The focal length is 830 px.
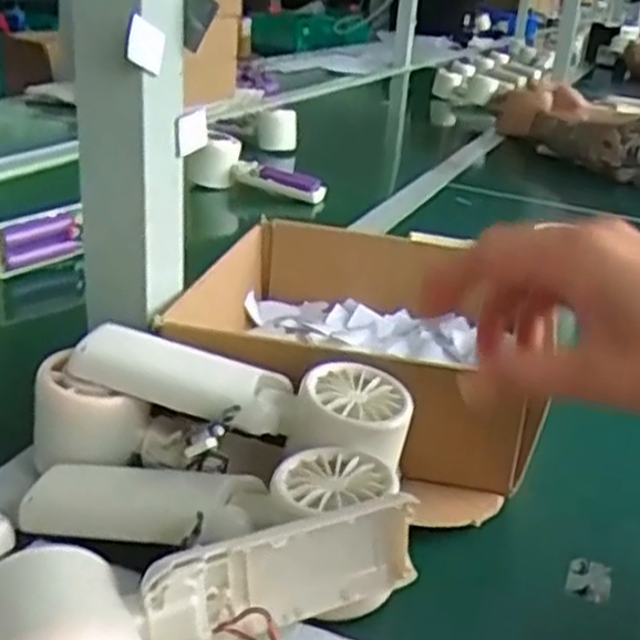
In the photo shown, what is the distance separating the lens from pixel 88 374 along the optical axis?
16.06 inches

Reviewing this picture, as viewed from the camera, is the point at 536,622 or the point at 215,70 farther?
the point at 215,70

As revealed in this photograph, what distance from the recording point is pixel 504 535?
1.355 ft

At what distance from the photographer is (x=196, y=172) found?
3.230 ft

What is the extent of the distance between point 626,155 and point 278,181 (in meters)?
0.528

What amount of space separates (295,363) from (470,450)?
0.335ft

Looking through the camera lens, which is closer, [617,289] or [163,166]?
[617,289]

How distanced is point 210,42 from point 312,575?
129.5 cm

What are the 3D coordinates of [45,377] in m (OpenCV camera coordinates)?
(-0.134, 0.028, 0.415)

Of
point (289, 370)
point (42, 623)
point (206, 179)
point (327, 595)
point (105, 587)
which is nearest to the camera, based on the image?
point (42, 623)

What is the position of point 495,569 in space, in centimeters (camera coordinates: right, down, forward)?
(8.3, 11.8, 38.6)

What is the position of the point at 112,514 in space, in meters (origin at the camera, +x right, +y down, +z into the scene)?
(-0.091, 0.085, 0.366)

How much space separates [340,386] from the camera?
15.68 inches

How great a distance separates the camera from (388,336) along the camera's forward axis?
1.866 ft

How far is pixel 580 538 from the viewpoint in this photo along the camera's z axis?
41.3 centimetres

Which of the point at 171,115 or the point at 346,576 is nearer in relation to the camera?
the point at 346,576

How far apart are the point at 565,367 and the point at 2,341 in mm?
535

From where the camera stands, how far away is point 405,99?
221.7cm

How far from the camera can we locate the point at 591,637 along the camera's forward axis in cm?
35.5

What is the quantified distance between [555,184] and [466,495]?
1053 millimetres

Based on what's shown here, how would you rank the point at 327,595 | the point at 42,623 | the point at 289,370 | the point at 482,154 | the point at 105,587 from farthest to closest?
1. the point at 482,154
2. the point at 289,370
3. the point at 327,595
4. the point at 105,587
5. the point at 42,623

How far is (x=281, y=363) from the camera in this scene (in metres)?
0.426

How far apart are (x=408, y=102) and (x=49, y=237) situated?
1.687 metres
